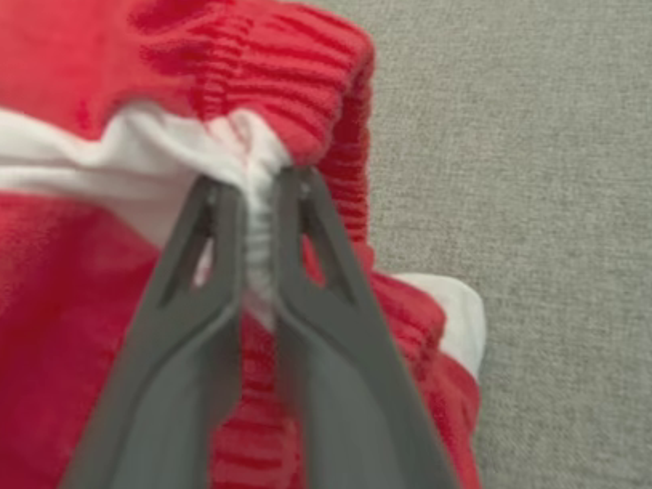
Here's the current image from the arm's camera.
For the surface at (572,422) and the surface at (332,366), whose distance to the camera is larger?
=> surface at (572,422)
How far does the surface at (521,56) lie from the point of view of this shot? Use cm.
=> 24.8
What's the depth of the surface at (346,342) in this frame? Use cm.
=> 7.7
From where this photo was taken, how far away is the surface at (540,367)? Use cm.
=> 17.5
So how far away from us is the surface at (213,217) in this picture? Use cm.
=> 9.3
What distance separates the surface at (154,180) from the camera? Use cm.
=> 9.8
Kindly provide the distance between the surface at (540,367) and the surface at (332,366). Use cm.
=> 11.0
